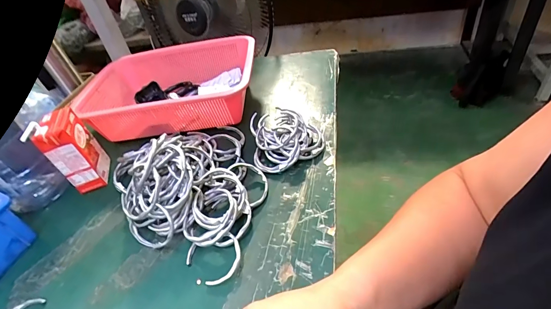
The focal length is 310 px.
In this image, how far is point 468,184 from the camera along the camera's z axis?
0.967 ft

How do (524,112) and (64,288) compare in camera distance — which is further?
(524,112)

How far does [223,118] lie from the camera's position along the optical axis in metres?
0.504

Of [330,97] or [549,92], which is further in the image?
[549,92]

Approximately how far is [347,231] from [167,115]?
2.821 feet

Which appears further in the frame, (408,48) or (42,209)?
(408,48)

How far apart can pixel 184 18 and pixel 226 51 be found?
0.236 meters

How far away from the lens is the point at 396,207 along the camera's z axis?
4.050 feet

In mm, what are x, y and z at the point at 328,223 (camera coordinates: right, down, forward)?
(60, 78, 351)

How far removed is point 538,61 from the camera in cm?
165.6

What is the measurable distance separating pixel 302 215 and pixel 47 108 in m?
0.546

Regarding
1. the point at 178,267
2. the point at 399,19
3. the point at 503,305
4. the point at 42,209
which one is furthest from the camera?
the point at 399,19

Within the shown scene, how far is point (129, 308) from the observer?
31.8 cm

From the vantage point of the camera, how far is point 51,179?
18.84 inches

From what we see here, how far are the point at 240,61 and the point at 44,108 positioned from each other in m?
0.384

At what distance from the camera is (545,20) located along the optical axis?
1562mm

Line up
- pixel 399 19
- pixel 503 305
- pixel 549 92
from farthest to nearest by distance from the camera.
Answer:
pixel 399 19 > pixel 549 92 > pixel 503 305

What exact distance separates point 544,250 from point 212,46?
571 mm

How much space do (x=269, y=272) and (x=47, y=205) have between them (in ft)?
1.168

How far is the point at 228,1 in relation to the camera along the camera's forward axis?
2.429 ft

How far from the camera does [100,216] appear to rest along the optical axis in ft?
1.391

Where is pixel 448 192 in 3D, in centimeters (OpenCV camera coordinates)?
(16.5, 3.6, 29.8)

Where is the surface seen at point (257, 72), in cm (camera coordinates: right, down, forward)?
(-3.8, -16.9, 63.8)
